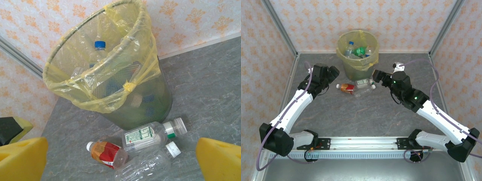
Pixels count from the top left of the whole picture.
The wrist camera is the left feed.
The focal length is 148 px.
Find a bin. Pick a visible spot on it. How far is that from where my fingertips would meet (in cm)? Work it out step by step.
Where the fingertips would meet: pixel (122, 144), depth ≈ 9.3 cm
Bin: pixel (113, 75), depth ≈ 23.8 cm
Forward = object depth - fingertip depth = 23.8 - 9.3 = 14.5 cm
Right of the fingertips ≈ -1.4 cm
Down from the fingertips ≈ -5.7 cm
Total distance = sqrt(forward^2 + right^2 + down^2) = sqrt(14.5^2 + (-1.4)^2 + (-5.7)^2) = 15.6 cm
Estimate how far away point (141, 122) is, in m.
0.390
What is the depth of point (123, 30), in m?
0.408
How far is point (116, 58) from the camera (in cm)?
22.7
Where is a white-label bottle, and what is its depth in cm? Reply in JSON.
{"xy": [148, 136], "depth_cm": 35.9}
